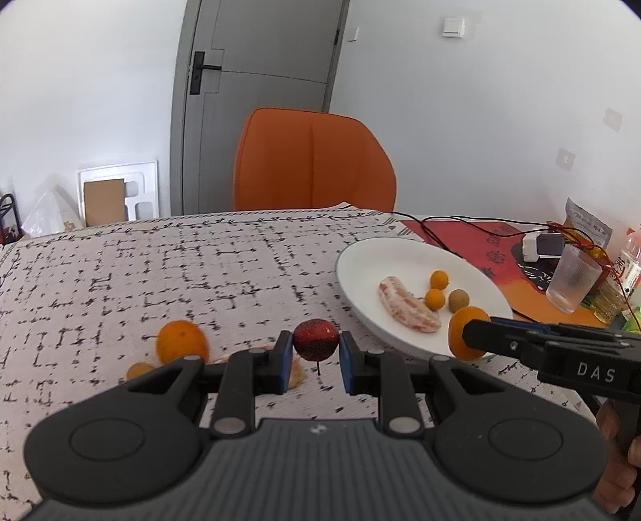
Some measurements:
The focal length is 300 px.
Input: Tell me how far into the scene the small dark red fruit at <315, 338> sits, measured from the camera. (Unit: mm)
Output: Looks like 135 mm.
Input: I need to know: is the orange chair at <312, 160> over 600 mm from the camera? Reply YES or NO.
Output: YES
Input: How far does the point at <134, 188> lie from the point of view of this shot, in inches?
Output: I'd estimate 52.2 in.
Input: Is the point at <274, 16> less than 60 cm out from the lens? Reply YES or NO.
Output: NO
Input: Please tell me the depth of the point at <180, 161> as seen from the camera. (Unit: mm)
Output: Maybe 1388 mm.
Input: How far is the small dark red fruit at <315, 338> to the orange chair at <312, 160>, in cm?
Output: ~70.4 cm
